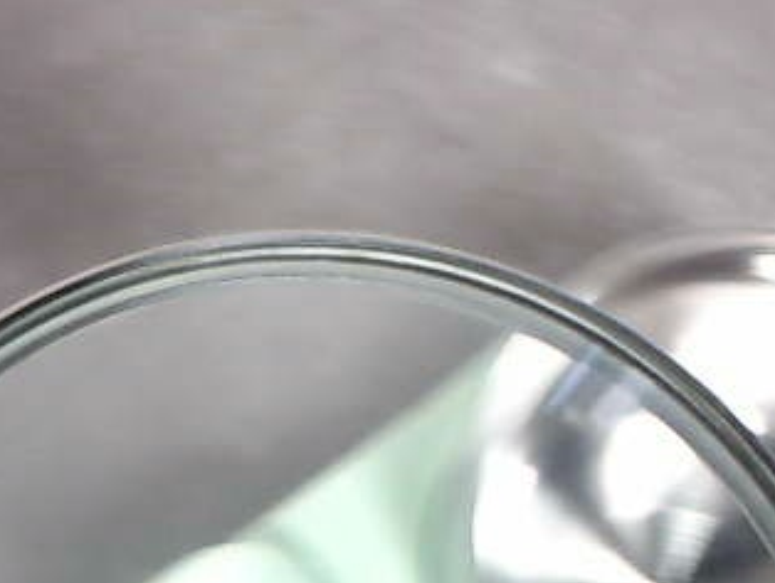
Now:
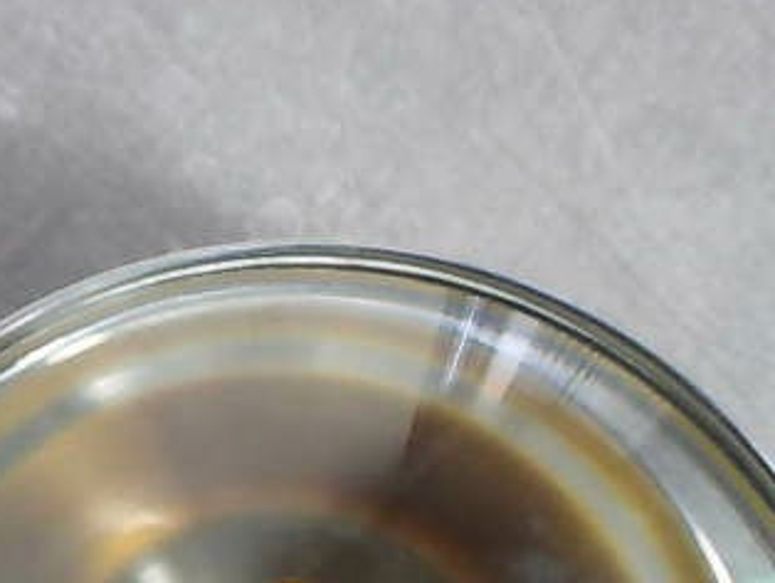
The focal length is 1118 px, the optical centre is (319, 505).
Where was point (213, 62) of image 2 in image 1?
[693, 78]
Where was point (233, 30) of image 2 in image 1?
[713, 56]
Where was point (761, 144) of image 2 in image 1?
out of view
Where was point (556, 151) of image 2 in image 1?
out of view
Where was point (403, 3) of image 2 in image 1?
out of view
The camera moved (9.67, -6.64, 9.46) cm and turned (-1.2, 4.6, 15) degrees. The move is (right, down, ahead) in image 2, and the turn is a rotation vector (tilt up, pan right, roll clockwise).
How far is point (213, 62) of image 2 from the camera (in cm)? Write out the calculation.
In image 1: (693, 78)
Lens distortion: small
Corrected for the turn = (693, 78) rotated by (1.2, -4.6, -15) degrees = (476, -11)
Shift in x = 476 − 213 = 263 px
Pixels from centre = 476 − 319 = 157 px
Depth = (focal length × move right − pixels from centre × move ahead) ÷ shift = (1118 × 9.67 − 157 × 9.46) ÷ 263 = (10811.06 − 1485.22) ÷ 263 = 9325.84 ÷ 263 = 35.5 cm
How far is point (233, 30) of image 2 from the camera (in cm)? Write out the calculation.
In image 1: (713, 56)
Lens distortion: small
Corrected for the turn = (713, 56) rotated by (1.2, -4.6, -15) degrees = (489, -36)
Shift in x = 489 − 233 = 256 px
Pixels from centre = 489 − 319 = 170 px
Depth = (focal length × move right − pixels from centre × move ahead) ÷ shift = (1118 × 9.67 − 170 × 9.46) ÷ 256 = (10811.06 − 1608.2) ÷ 256 = 9202.86 ÷ 256 = 35.9 cm
